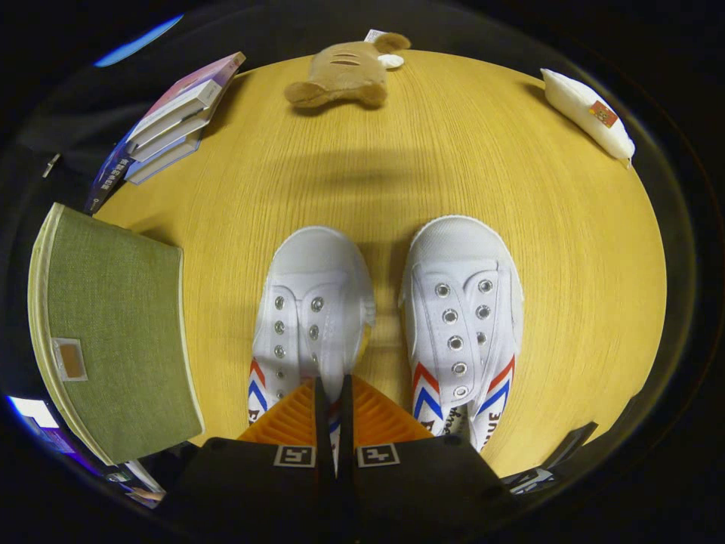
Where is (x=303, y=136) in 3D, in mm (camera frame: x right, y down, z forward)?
(-66, -187, 249)

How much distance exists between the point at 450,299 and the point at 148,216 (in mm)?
420

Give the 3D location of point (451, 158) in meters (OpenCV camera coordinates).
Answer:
(0.091, -0.129, 0.212)

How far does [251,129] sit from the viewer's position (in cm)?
26.8

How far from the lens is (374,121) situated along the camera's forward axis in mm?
235

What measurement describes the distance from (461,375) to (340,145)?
26.6 centimetres

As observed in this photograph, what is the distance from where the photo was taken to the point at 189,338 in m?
0.226

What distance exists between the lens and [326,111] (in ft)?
0.825

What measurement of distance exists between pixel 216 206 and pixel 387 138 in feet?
0.701

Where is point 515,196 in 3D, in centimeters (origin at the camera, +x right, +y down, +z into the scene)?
(14.8, -8.4, 19.5)

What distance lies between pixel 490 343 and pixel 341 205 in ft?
0.590

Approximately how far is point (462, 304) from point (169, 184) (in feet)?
1.374

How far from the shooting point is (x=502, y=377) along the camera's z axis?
129 millimetres

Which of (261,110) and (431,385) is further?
(261,110)

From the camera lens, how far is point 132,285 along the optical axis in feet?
0.525

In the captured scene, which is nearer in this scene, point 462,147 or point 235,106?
point 462,147

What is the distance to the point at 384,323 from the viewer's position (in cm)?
19.9

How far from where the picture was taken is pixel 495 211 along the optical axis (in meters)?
0.196

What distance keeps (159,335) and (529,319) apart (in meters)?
0.359

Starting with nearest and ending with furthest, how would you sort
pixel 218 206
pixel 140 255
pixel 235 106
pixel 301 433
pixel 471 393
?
pixel 301 433, pixel 471 393, pixel 140 255, pixel 218 206, pixel 235 106

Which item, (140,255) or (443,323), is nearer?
(443,323)

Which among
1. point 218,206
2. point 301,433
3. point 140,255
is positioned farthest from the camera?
point 218,206

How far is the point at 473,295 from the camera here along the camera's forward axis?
14.5 cm
